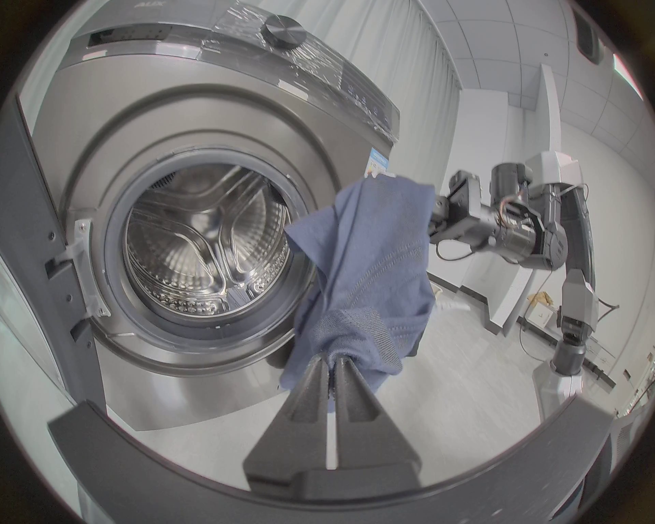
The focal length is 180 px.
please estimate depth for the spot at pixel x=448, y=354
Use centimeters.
84.3 centimeters.
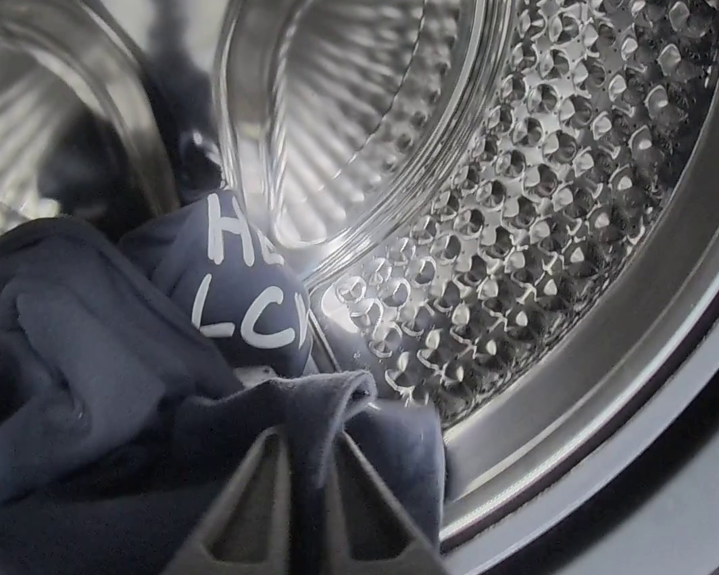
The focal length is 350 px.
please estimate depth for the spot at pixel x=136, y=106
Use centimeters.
15.2 centimeters.
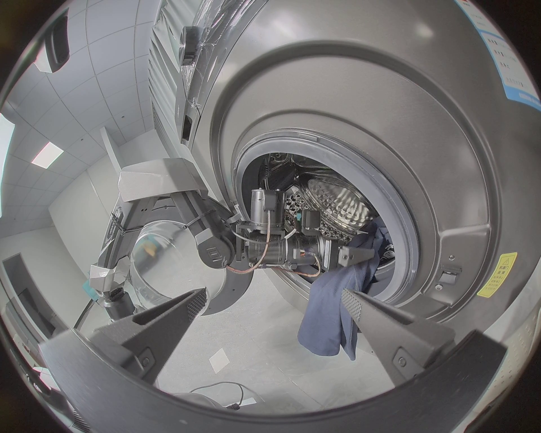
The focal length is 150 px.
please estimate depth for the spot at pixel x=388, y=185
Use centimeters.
8.7 centimeters.
